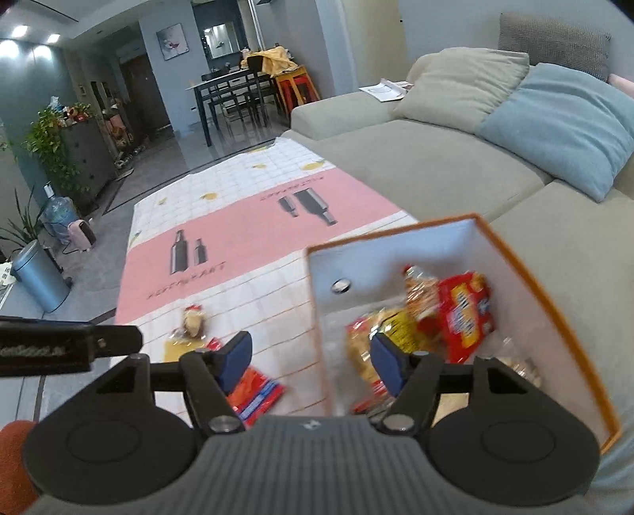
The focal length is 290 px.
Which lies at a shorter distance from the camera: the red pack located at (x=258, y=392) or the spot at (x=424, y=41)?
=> red pack located at (x=258, y=392)
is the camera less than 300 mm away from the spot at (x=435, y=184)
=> No.
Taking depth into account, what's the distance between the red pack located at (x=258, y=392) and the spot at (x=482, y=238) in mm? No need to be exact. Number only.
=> 319
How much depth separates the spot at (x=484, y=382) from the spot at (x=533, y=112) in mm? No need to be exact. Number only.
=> 481
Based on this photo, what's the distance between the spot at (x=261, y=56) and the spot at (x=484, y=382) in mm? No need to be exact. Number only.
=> 3327
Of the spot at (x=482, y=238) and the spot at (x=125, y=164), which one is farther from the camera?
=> spot at (x=125, y=164)
